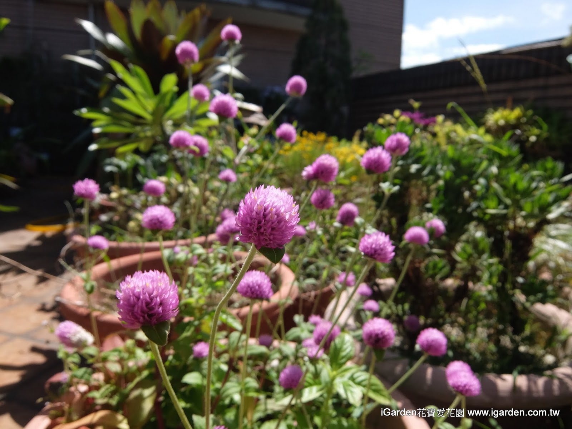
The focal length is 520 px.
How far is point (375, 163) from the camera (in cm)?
35.5
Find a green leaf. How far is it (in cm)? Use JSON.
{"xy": [341, 350], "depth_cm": 34.4}
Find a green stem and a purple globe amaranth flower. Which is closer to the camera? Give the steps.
Green stem: at (408, 373), depth ≈ 33.4 cm
Purple globe amaranth flower: at (267, 217), depth ≈ 20.6 cm
Compare the depths: 20.6 < 33.4
Answer: purple globe amaranth flower
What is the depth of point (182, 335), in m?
0.349
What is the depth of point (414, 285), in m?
0.514
